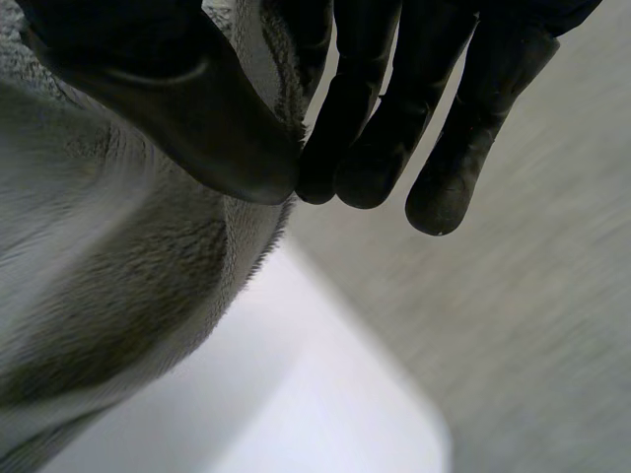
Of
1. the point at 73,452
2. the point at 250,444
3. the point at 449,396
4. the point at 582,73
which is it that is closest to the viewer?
the point at 73,452

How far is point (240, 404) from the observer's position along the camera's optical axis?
355 mm

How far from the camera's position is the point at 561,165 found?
0.483 metres

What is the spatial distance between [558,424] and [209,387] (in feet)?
1.633

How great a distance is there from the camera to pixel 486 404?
0.570 m

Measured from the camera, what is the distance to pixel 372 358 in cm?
60.1

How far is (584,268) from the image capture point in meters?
0.495

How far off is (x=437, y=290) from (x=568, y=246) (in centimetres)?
17.6

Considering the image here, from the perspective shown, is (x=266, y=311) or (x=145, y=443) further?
(x=266, y=311)

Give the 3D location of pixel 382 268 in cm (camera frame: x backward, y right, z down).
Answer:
(-58.7, 10.6, 5.3)

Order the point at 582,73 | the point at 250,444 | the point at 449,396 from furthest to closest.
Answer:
the point at 449,396
the point at 582,73
the point at 250,444

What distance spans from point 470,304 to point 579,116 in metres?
0.277

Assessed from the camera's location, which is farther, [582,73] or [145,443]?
[582,73]

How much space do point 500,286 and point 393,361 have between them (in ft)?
0.647

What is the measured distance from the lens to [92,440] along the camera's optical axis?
0.253 metres

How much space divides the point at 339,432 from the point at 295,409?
0.219ft

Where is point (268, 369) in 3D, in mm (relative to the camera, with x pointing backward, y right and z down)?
(-416, -46, 146)

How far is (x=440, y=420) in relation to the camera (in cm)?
59.9

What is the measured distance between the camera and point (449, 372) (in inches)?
22.87

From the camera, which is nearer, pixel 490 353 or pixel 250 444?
pixel 250 444

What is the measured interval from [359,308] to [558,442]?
33.5cm

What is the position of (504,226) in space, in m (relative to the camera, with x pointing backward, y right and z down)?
(-0.518, 0.258, -0.009)

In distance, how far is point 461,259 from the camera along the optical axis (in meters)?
0.545
